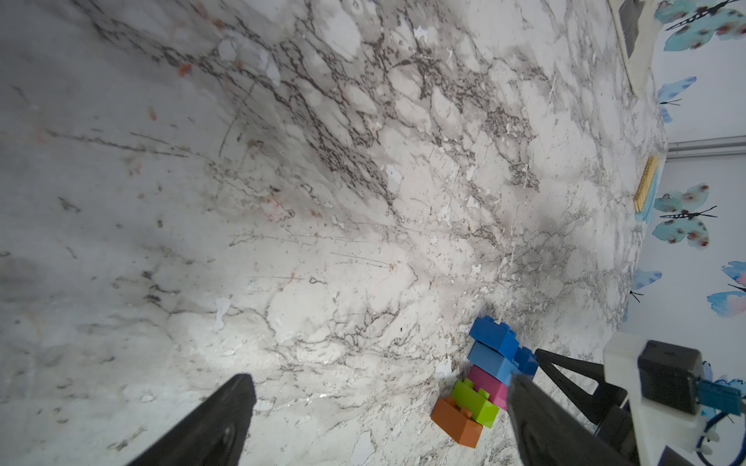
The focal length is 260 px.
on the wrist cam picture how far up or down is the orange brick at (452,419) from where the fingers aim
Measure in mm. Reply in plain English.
Looks like 147 mm down.
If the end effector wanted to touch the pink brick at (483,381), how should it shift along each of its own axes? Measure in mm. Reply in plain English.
In gripper coordinates, the offset from the fingertips to the pink brick at (483,381) is 100 mm to the right, 135 mm down and 100 mm forward.
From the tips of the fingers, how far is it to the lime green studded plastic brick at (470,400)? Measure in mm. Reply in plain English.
The fingertips are 185 mm from the lime green studded plastic brick at (470,400).
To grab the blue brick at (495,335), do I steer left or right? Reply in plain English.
My answer: right.
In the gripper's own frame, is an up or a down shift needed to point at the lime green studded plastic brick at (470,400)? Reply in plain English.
In the tool frame, pointing straight at the lime green studded plastic brick at (470,400) requires the gripper to move down.
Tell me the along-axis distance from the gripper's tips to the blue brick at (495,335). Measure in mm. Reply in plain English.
114 mm from the fingertips.
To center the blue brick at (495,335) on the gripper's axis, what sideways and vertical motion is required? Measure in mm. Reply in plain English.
The alignment correction needed for the blue brick at (495,335) in the end effector's frame is 110 mm to the right and 96 mm down.
